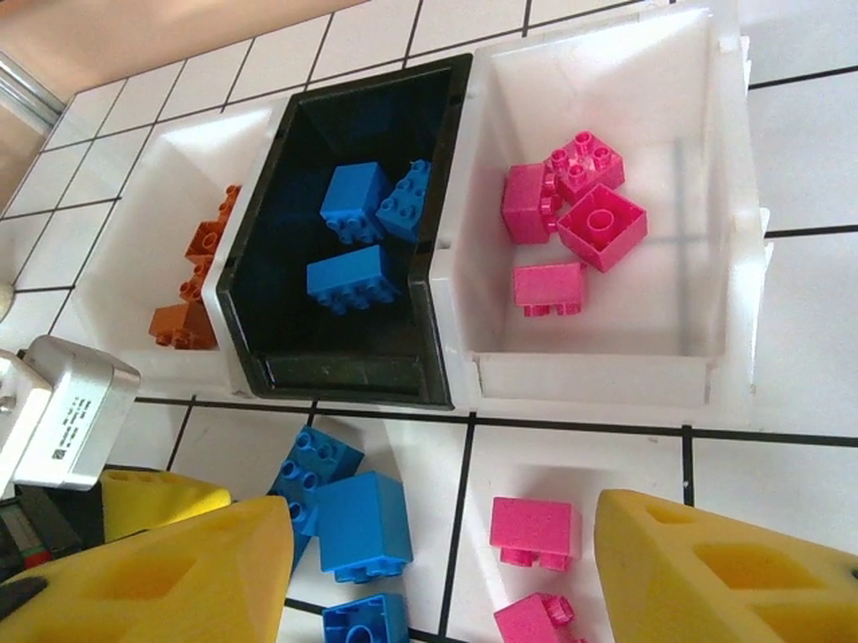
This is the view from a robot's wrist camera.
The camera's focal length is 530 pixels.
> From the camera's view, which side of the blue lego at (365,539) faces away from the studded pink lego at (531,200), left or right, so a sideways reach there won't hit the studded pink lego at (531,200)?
Left
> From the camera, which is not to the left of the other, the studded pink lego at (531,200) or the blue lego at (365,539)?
The studded pink lego
